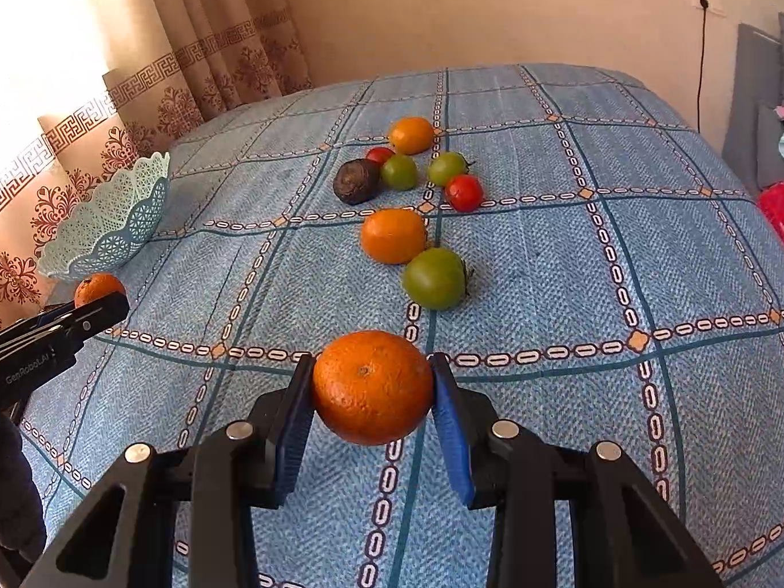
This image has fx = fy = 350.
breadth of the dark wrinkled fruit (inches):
1.5
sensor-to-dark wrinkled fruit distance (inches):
11.0
